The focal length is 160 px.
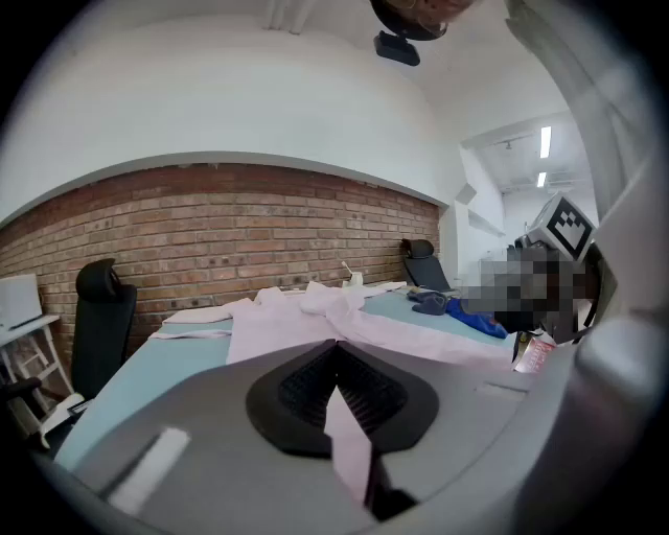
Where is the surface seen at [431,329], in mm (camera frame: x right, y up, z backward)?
(257, -168, -359)

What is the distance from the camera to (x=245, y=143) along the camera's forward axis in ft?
1.708

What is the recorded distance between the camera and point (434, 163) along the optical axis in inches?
45.97

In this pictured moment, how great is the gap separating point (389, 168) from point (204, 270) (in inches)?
47.01

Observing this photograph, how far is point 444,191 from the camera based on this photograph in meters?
1.289

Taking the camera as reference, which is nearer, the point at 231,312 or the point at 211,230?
the point at 231,312

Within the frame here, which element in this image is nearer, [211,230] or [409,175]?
[211,230]

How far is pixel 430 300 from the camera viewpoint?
1.709ft

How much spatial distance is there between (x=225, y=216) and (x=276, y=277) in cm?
38.0

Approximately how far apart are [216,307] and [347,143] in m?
1.068

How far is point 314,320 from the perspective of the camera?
1.610 ft

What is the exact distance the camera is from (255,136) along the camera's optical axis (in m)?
0.535

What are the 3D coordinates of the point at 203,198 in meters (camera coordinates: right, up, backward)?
(-0.598, 0.313, -0.572)

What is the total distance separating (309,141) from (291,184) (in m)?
0.238

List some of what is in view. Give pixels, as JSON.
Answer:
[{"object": "pink cloth", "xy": [350, 440]}]

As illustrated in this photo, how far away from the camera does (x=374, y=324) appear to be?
1.383 feet

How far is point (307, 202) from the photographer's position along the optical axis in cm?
81.6
